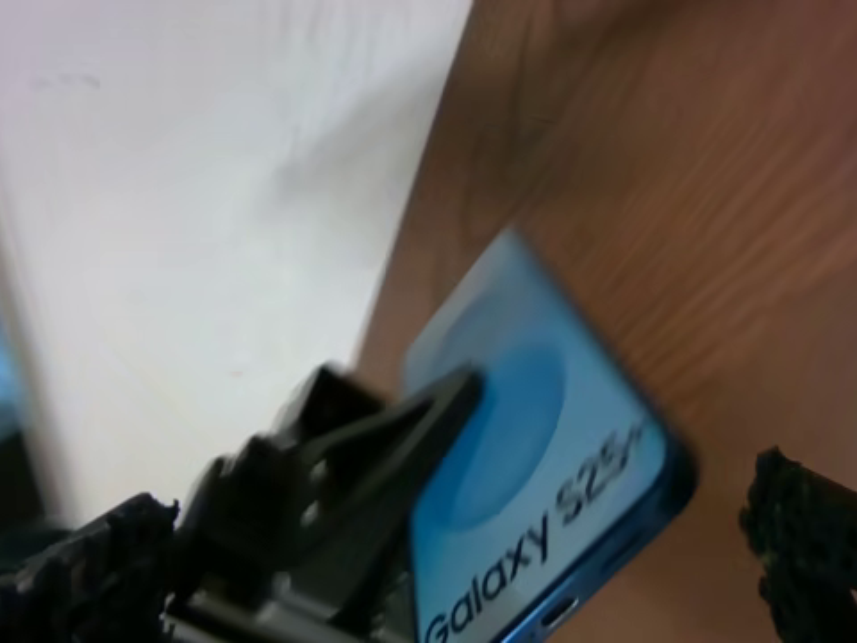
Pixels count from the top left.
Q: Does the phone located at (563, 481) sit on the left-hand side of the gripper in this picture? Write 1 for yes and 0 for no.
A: 0
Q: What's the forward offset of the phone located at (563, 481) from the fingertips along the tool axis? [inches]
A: 0.9 inches.
